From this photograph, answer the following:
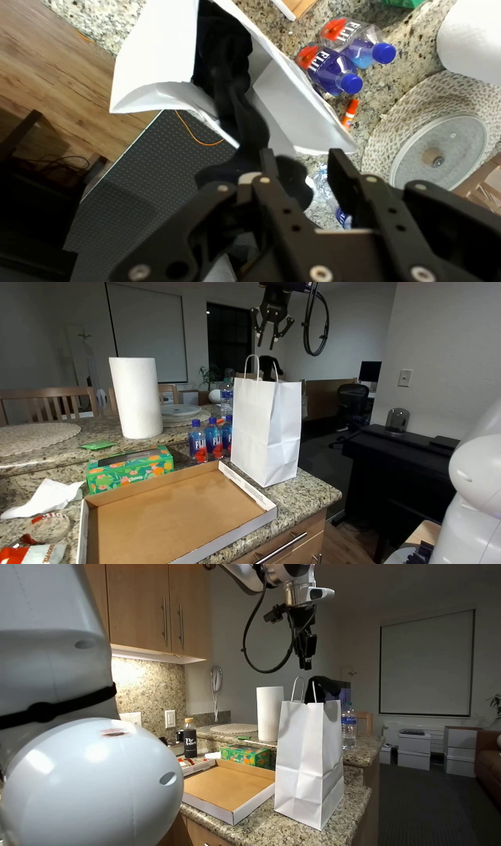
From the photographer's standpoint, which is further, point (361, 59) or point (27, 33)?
point (27, 33)

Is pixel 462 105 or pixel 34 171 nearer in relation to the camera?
pixel 462 105

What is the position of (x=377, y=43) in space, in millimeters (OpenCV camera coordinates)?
(202, -158, 463)

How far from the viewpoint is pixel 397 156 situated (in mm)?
630

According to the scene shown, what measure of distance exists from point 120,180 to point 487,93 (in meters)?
1.629

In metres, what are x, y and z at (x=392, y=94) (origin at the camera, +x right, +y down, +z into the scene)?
(0.277, -0.093, 0.567)

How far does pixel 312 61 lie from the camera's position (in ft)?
1.745

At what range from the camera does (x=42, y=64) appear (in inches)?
49.64

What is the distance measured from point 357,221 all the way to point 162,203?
1766mm

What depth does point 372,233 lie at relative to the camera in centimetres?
9.6

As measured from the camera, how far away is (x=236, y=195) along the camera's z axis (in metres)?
0.123

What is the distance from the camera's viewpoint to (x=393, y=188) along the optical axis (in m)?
0.128

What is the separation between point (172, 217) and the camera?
0.101 meters

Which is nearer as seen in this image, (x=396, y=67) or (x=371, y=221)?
(x=371, y=221)

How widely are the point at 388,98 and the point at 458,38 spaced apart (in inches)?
5.79

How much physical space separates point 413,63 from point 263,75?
0.932 feet

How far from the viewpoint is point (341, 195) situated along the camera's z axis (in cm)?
15.1

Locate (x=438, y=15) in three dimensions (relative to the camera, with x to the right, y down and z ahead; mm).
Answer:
(329, -223, 507)

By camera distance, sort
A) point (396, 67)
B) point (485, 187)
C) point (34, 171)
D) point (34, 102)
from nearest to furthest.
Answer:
point (396, 67), point (485, 187), point (34, 102), point (34, 171)

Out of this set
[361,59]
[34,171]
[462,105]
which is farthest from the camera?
[34,171]

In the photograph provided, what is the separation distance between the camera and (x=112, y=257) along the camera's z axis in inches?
74.11

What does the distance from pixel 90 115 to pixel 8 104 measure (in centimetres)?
33.4

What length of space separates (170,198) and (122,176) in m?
0.307
